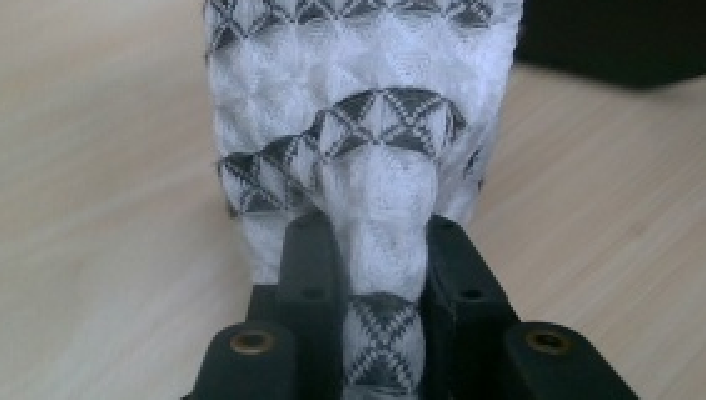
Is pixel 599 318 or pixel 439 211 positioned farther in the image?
pixel 599 318

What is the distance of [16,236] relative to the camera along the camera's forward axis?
16.7 centimetres

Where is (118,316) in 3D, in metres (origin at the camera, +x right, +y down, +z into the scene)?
(-0.073, 0.036, 0.163)

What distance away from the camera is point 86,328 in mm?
160

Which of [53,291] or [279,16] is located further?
[53,291]

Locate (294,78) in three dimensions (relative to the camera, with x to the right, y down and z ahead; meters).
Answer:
(-0.011, -0.022, 0.098)

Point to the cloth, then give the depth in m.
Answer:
(369, 111), 0.091 m

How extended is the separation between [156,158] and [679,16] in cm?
19.9

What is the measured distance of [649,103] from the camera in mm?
243

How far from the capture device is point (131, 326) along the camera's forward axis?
16.3 centimetres

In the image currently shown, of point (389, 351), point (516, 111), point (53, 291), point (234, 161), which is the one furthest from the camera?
point (516, 111)

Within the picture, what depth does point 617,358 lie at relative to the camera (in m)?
0.19

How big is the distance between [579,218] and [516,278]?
3.8 centimetres

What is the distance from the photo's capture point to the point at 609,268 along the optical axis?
0.20m

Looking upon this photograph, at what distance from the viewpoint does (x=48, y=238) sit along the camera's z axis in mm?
169

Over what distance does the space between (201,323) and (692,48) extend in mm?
211

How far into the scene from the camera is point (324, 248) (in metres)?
0.09
